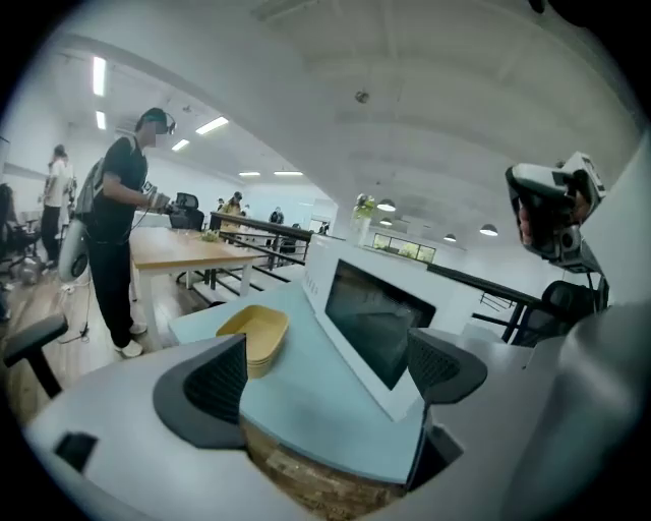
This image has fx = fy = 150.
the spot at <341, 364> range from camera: 1.0ft
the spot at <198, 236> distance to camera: 4.1ft
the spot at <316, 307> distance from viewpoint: 1.6ft
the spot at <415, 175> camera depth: 12.5ft
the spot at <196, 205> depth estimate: 4.8ft
